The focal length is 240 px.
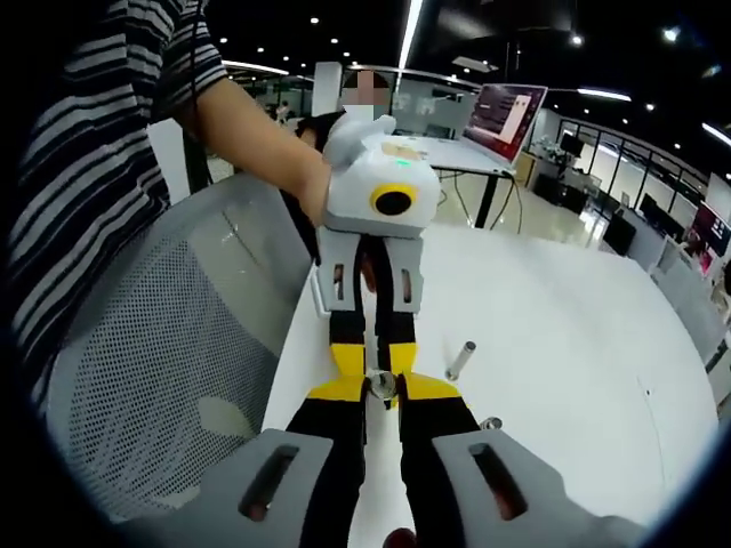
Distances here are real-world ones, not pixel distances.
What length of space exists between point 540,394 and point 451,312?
0.172 metres

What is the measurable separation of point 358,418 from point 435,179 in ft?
0.438

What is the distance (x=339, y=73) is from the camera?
3.769 meters

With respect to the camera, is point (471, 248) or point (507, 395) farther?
point (471, 248)

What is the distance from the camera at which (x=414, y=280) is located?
18.1 centimetres

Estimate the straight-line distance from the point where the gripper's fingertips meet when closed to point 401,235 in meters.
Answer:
0.108

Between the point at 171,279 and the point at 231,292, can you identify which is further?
the point at 231,292

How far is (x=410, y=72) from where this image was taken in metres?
3.834

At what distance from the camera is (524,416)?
196mm

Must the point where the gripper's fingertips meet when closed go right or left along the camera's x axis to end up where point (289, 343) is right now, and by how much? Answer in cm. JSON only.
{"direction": "left", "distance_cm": 10.4}

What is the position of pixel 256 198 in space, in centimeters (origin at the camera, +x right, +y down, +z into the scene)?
(-16.2, -10.2, 29.5)

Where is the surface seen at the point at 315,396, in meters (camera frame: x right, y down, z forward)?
(-0.023, 0.050, 0.085)

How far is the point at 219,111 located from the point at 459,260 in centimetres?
44.4

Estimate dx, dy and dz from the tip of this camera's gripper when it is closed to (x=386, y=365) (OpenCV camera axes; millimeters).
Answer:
(5, 4, 36)

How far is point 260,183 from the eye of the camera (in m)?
0.299

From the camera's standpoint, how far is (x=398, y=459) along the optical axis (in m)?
0.168

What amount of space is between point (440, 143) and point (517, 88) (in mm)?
315

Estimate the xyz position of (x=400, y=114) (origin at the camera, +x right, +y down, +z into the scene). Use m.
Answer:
(0.569, -3.413, 4.447)

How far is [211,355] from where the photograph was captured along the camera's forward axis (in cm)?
19.4

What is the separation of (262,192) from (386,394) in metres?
0.306

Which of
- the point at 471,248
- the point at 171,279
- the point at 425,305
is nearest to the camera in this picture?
the point at 171,279

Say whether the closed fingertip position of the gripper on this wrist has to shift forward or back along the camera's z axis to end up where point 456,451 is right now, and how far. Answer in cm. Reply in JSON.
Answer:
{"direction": "back", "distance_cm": 7.7}

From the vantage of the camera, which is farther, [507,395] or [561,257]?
[561,257]

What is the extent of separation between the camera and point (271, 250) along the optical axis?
12.54 inches

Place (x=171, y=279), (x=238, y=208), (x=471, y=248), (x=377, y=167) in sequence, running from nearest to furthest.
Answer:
(x=377, y=167), (x=171, y=279), (x=238, y=208), (x=471, y=248)

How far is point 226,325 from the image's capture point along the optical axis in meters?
0.223

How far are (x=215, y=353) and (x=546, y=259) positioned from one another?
646 mm
